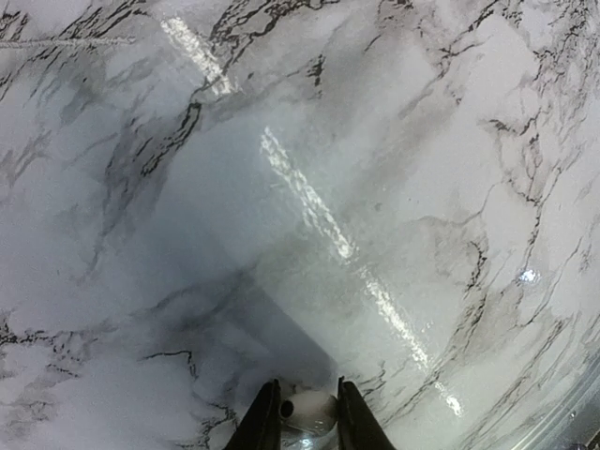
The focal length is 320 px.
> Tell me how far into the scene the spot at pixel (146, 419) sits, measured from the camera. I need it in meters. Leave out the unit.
0.086
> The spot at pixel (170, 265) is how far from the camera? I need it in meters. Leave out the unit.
0.075
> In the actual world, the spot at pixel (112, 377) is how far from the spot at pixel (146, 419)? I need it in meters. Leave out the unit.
0.021
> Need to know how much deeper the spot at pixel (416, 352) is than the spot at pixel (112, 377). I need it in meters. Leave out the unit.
0.026
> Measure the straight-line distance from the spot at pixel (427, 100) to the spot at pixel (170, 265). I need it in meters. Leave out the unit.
0.082
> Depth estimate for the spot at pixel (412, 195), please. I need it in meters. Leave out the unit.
0.086
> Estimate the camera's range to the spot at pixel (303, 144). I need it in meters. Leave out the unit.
0.075
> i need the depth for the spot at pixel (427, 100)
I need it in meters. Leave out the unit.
0.079
